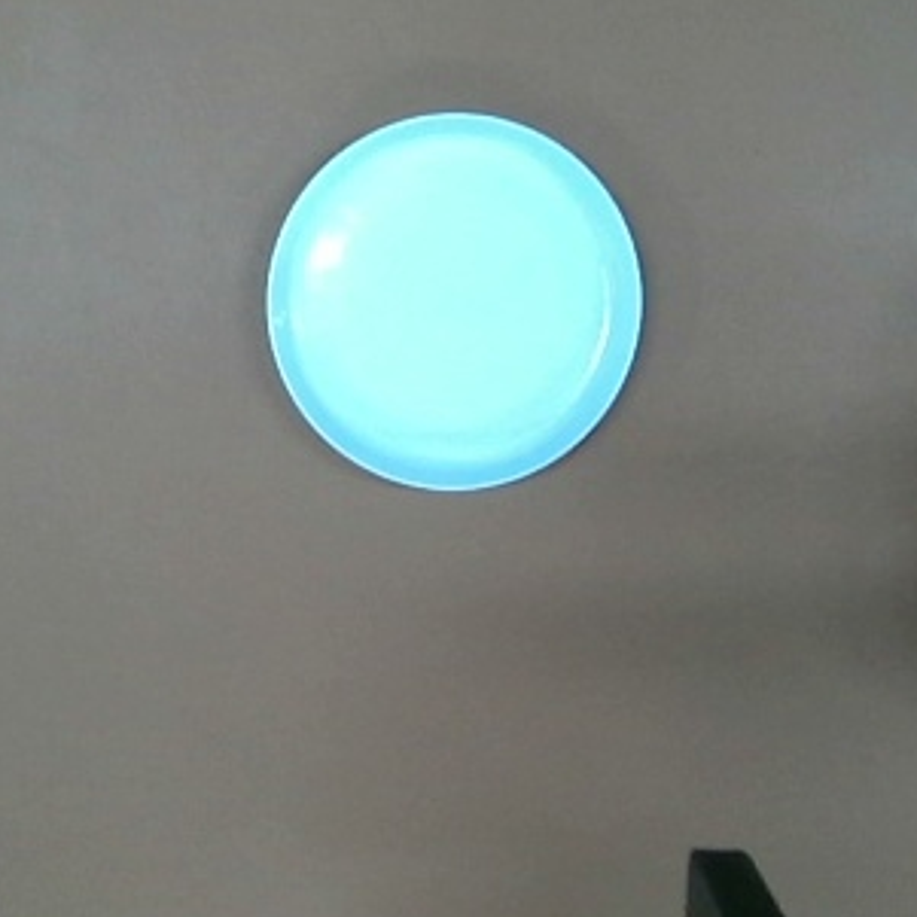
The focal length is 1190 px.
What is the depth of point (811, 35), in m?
0.59
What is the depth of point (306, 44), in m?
0.59
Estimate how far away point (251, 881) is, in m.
0.65
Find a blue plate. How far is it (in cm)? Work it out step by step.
Position in the image: (452, 281)
Edges: (455, 114), (455, 488)
Span in the image = 488 - 114 = 374 px
Real span ≈ 18.5 cm
Distance = focal length * real span / span in the image = 1190 * 18.5 / 374 = 58.9 cm
